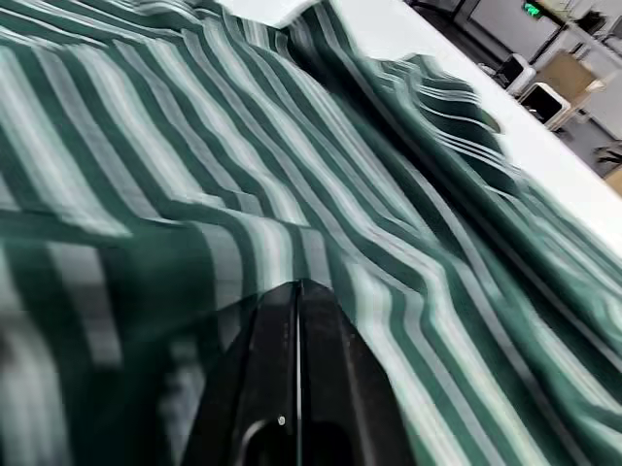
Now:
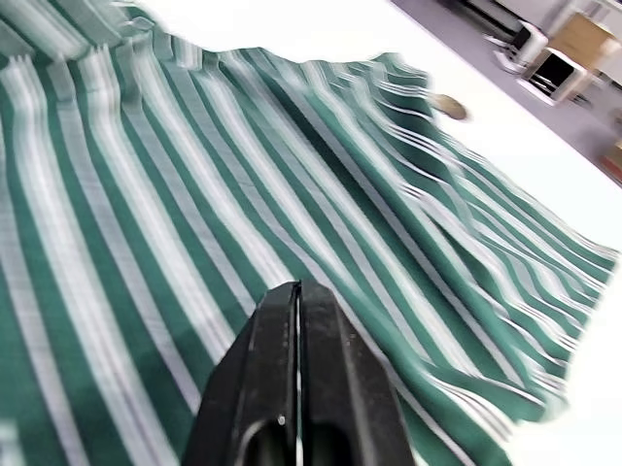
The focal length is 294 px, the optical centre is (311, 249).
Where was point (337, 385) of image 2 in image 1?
on the gripper
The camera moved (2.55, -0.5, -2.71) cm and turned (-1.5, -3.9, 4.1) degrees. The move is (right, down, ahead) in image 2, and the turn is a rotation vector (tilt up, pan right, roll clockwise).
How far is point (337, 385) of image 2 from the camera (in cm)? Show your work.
Match in image 1: it moves with the camera, so can't triangulate
Depth by eye ≈ 5.6 cm
